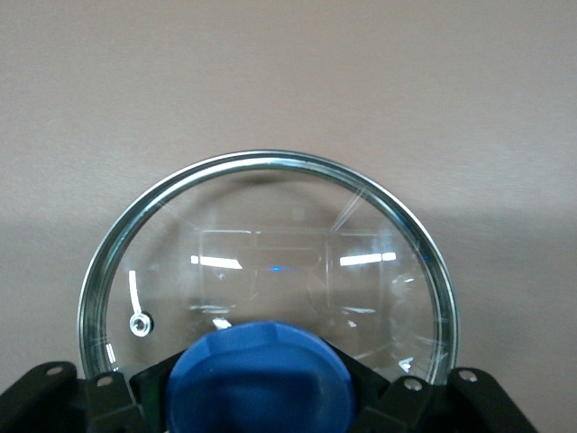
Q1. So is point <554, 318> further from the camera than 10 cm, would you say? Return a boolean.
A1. True

